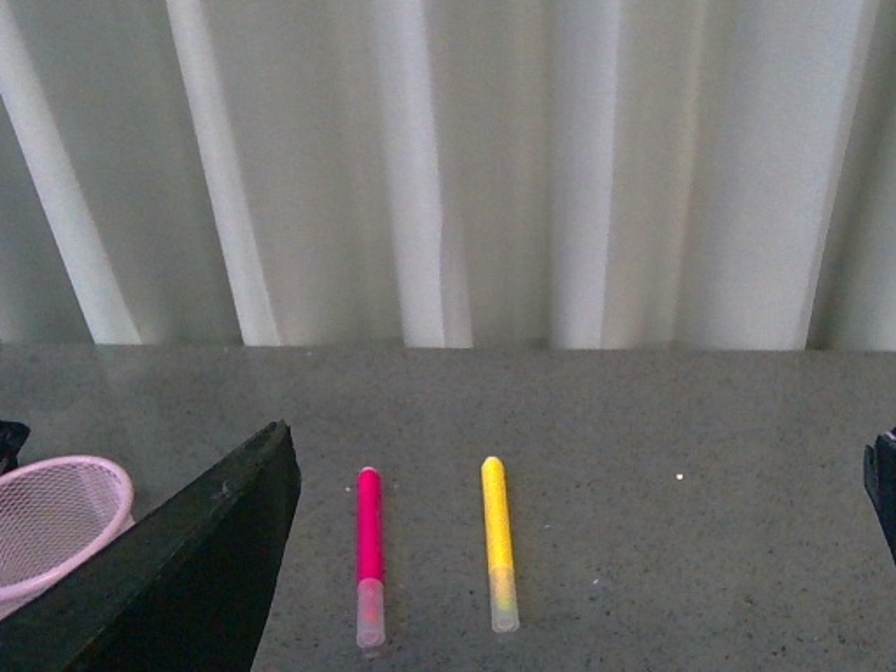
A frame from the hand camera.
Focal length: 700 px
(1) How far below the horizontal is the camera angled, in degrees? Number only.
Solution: 31
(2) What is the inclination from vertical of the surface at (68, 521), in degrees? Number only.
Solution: 26
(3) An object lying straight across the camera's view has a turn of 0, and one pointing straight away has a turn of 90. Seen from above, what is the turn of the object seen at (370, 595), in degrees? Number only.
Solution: 84
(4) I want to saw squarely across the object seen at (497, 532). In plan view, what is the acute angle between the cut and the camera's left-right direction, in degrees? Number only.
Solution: 2
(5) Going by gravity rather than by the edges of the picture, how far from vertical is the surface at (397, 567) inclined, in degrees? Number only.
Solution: 90
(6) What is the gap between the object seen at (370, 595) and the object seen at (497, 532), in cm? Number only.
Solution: 6.1
